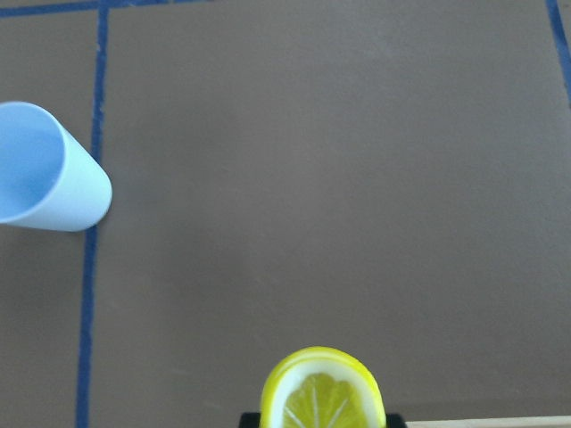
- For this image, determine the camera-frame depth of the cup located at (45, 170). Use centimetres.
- Roughly 31.7 cm.
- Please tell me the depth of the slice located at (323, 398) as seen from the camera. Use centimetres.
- Roughly 14.1 cm.
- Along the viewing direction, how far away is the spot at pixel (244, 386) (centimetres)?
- Roughly 29.5 cm.
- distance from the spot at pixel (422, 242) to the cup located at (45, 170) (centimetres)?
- Roughly 29.4 cm.
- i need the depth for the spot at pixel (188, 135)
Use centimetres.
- Roughly 33.9 cm.
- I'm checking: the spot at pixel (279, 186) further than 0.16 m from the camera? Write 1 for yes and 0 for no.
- 1
